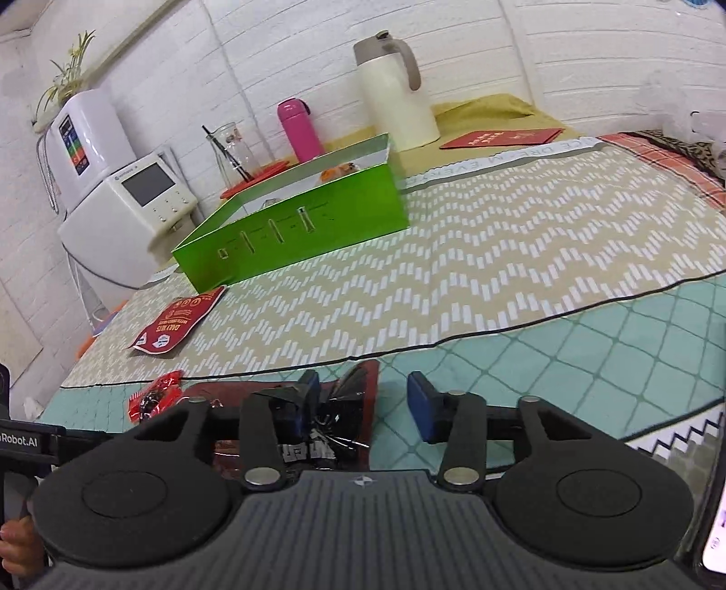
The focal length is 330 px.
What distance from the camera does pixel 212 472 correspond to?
53 millimetres

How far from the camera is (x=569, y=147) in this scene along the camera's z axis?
0.37 meters

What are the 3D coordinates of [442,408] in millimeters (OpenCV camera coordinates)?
(23, 33, 93)

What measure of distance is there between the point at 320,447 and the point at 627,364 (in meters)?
0.15

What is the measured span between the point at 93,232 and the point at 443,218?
970 mm

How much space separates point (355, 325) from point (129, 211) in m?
0.78

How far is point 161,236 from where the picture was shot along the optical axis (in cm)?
76.9

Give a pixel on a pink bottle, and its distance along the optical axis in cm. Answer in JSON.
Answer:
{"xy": [300, 132], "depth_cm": 69.3}

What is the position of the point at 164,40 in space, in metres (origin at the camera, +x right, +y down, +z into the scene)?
(-0.564, -0.719, 0.621)

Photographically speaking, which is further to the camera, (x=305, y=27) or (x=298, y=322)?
(x=305, y=27)

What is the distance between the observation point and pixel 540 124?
0.52 meters

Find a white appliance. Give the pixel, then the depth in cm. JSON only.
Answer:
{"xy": [123, 204], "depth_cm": 67.9}

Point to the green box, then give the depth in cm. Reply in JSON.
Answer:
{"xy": [295, 227], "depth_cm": 33.7}

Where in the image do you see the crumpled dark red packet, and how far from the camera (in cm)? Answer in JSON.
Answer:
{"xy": [345, 422], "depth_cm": 13.1}

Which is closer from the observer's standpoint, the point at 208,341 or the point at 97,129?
the point at 208,341

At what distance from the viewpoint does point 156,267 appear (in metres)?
0.79

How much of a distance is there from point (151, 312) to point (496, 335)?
0.48 meters

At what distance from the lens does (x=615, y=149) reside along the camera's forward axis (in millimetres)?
309

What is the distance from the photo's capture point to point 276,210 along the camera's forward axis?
0.33 m

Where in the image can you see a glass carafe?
(232, 145)

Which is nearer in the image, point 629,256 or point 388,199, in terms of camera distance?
point 629,256

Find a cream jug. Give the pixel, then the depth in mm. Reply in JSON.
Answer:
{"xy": [395, 95], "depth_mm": 592}

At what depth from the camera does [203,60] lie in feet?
2.19
